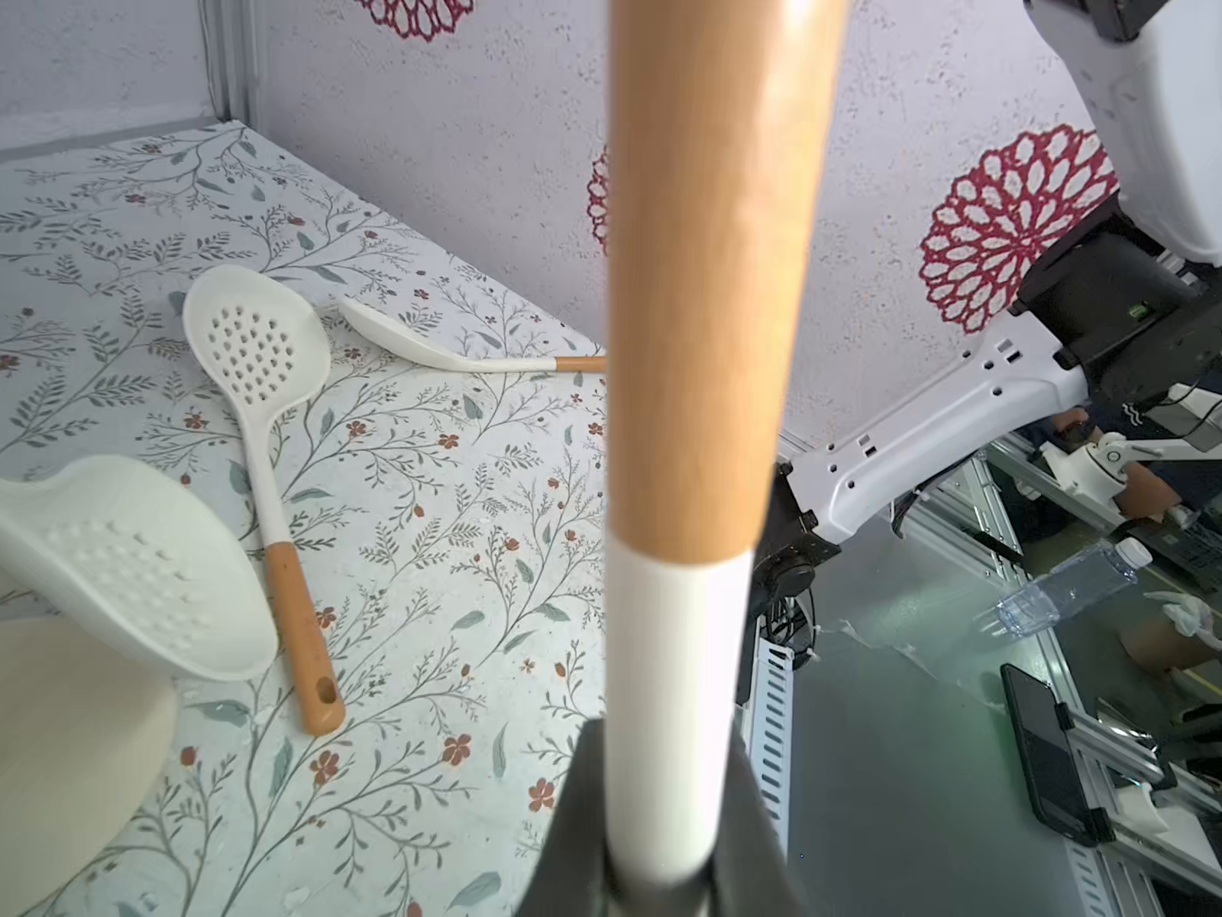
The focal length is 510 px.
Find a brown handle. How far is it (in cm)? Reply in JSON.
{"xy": [315, 682], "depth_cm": 31.2}
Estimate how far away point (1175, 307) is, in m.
0.286
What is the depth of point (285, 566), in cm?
34.3
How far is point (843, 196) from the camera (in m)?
0.572
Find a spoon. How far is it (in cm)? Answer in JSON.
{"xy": [386, 332], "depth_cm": 47.9}
